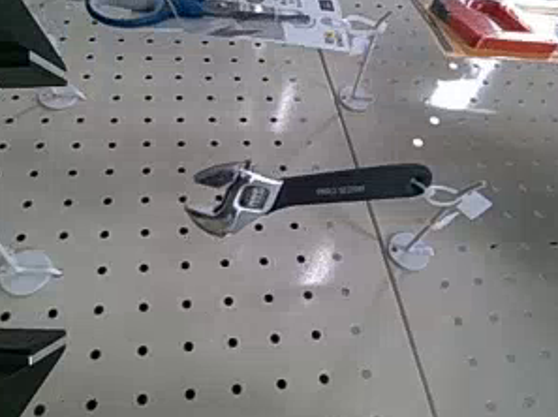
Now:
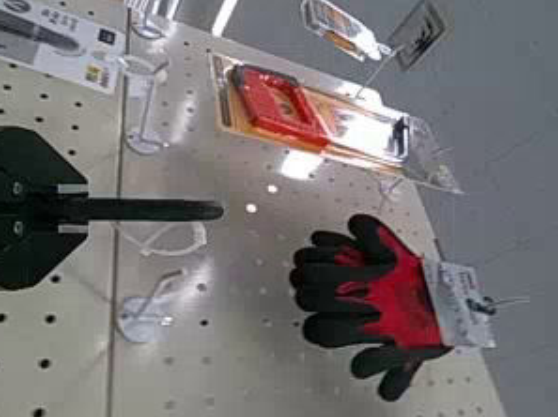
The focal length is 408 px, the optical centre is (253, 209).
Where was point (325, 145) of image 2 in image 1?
[553, 51]
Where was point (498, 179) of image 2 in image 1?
out of view
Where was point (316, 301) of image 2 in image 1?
out of view
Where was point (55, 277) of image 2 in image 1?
[329, 223]
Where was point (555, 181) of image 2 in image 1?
out of view
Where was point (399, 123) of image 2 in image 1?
out of view
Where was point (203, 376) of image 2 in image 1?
[479, 296]
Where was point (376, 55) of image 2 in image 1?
out of view
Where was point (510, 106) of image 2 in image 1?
out of view
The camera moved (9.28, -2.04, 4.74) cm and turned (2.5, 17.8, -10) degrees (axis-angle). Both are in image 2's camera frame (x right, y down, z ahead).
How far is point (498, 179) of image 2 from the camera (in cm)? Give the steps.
In image 1: out of view, so can't triangulate
Depth by eye ≈ 124.6 cm
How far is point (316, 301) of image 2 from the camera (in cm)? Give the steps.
In image 1: out of view, so can't triangulate
Depth by eye ≈ 25.3 cm
